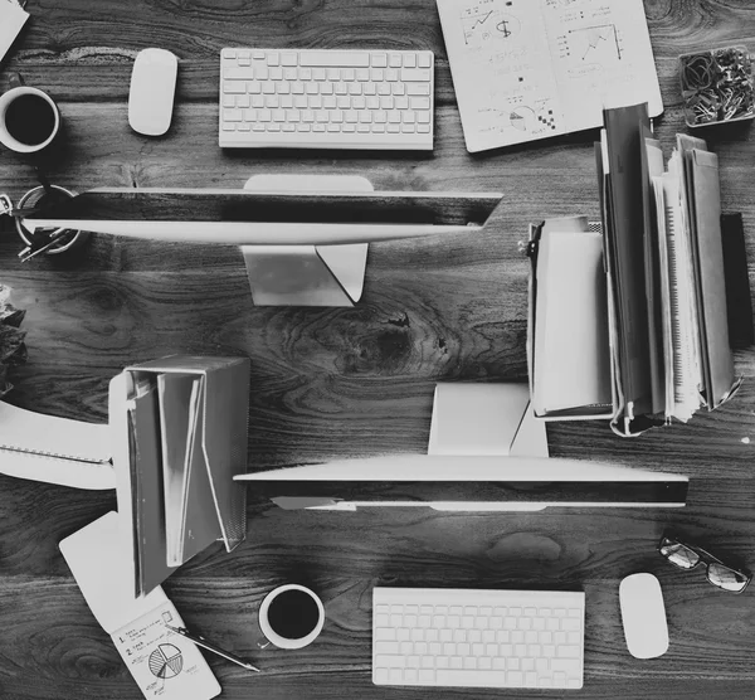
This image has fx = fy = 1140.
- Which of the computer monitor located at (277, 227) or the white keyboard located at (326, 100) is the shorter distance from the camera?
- The computer monitor
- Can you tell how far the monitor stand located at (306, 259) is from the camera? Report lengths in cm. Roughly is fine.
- 152 cm
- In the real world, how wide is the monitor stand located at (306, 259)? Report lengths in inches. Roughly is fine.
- 7 in
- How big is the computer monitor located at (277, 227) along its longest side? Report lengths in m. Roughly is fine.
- 0.49 m
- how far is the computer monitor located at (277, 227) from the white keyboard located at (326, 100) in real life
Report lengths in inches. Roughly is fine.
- 15 in
